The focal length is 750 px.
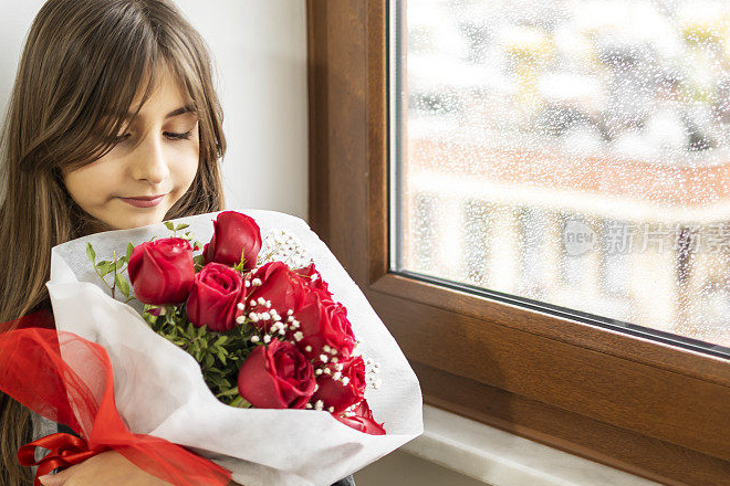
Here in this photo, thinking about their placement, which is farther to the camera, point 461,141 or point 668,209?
point 461,141

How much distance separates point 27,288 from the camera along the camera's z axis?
0.90 meters

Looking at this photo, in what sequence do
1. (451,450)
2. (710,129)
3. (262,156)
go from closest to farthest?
(710,129), (451,450), (262,156)

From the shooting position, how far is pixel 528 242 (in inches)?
42.3

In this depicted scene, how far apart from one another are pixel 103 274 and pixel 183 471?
8.8 inches

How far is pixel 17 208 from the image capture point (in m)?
0.91

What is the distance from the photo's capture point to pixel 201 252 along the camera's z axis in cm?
88

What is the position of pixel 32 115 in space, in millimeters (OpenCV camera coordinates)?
(-388, -149, 876)

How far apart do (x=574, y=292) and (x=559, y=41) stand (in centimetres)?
34

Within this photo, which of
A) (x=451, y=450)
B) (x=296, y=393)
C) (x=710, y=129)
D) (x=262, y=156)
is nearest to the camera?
(x=296, y=393)

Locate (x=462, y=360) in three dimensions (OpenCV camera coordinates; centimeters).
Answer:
(15, 18, 115)

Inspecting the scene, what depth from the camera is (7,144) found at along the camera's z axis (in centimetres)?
95

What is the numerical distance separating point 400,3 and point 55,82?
550 millimetres

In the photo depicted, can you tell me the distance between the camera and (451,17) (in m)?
1.11

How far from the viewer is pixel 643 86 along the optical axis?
3.07 feet

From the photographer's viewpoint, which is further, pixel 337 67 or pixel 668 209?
pixel 337 67

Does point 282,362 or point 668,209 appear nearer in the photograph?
point 282,362

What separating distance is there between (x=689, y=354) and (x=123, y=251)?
0.69 meters

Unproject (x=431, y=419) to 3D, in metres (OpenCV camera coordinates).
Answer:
(0.10, 0.27, 1.16)

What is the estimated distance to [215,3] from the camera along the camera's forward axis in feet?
3.81

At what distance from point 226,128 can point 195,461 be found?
64 centimetres

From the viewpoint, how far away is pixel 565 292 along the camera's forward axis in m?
1.04

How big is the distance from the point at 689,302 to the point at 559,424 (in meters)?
0.26
